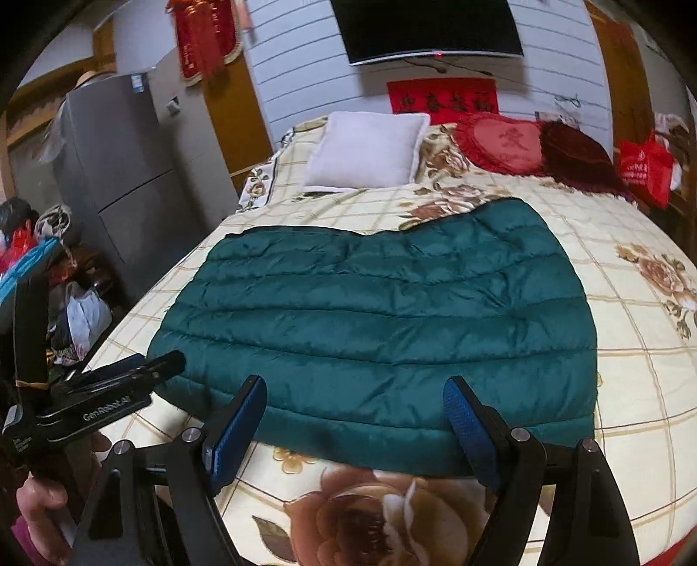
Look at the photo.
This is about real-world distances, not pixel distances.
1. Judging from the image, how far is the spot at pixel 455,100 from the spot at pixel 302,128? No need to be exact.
72 cm
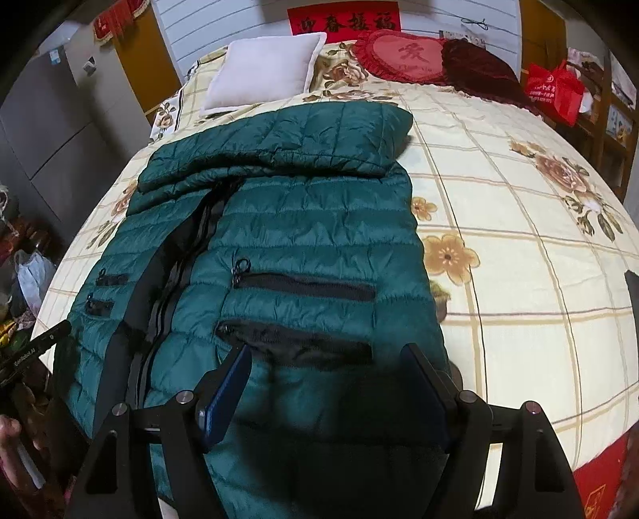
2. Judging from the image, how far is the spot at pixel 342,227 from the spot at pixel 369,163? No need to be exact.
9 cm
